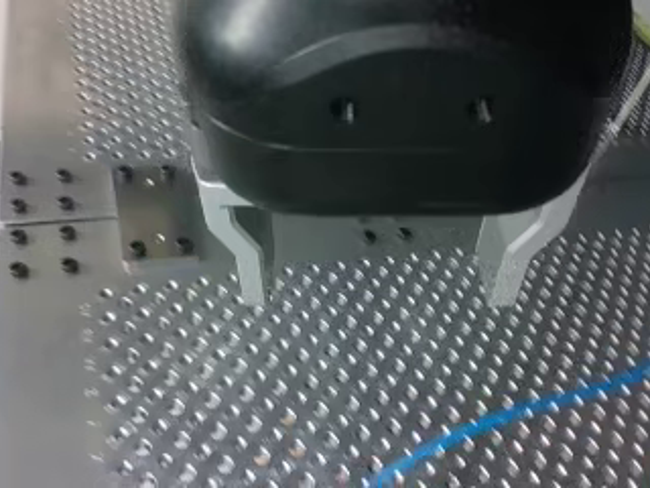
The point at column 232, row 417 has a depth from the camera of 35 centimetres.
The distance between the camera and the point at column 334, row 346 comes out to 40 centimetres.
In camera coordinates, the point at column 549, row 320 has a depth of 45 centimetres.
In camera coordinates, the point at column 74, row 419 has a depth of 33 centimetres.
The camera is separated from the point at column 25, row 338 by 36 centimetres.
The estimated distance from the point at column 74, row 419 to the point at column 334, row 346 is 16 centimetres.
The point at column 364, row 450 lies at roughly 35 centimetres from the camera.
